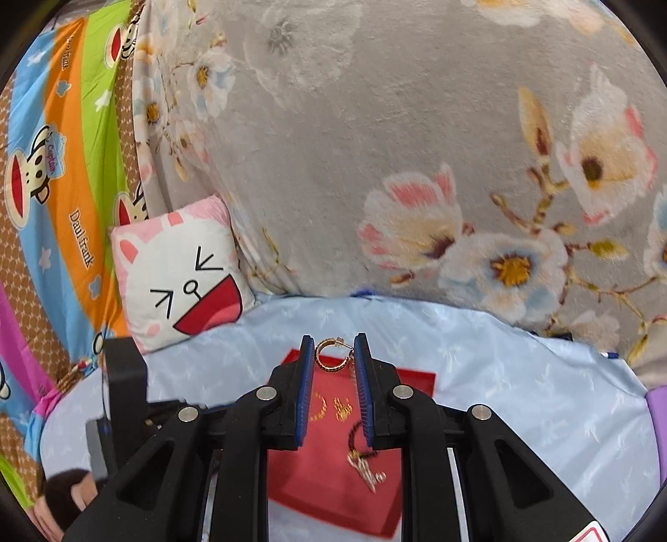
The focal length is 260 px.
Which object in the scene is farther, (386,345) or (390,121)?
(386,345)

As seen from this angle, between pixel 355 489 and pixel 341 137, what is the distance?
1.567ft

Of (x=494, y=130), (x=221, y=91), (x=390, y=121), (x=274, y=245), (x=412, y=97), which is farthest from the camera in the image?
(x=274, y=245)

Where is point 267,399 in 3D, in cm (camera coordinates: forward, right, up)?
(7.4, -2.1, -3.7)

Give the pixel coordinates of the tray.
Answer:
(416,382)

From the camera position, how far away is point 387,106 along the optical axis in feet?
0.88

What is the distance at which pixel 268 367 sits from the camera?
45.9cm

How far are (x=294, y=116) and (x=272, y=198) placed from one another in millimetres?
180

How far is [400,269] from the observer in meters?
0.44

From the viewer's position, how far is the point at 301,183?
0.42m

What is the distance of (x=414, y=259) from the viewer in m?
0.41

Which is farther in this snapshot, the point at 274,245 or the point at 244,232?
the point at 244,232

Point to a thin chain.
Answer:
(343, 410)

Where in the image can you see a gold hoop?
[329, 353]

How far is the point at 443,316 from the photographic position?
0.42 m

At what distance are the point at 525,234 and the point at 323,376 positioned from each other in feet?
1.27

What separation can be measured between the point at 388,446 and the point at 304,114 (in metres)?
0.41

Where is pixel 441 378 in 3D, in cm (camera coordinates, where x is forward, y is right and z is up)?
(35.8, 16.6, -15.2)

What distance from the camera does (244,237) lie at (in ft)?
2.08

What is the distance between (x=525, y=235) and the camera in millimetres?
278
